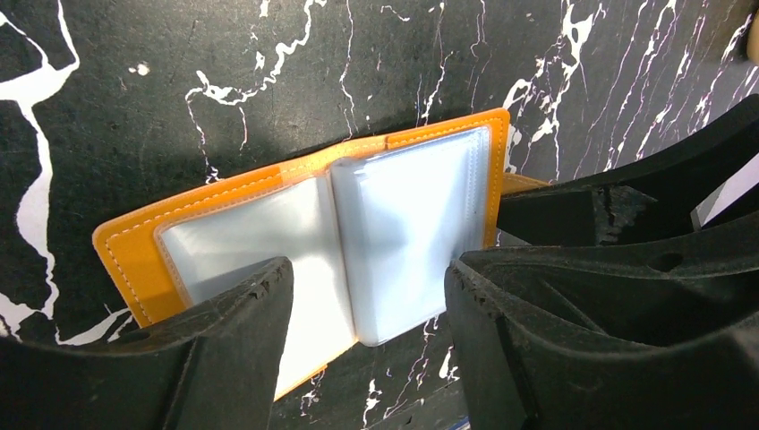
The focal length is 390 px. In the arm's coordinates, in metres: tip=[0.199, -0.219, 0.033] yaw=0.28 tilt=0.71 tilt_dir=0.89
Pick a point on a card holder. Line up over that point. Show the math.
Card holder: pixel (403, 205)
Going straight down, the gripper lands at: (352, 253)
Offset right in the picture ≈ 0.021 m
Offset up in the picture ≈ 0.017 m
Picture right, in the arm's axes = (cos(yaw), sin(yaw)) = (cos(0.28), sin(0.28)) = (0.961, 0.276)
Picture up, in the arm's axes = (-sin(yaw), cos(yaw)) = (-0.276, 0.961)
Move = offset right × picture right + offset up × picture up = 0.021 × (0.961, 0.276) + 0.017 × (-0.276, 0.961) = (0.015, 0.022) m
Target = tip + move = (0.199, -0.219) + (0.015, 0.022) = (0.214, -0.197) m
Distance to move = √(0.015² + 0.022²) = 0.027 m
Lined up before the move (within 0.02 m)? 0.027 ≥ 0.02, so no
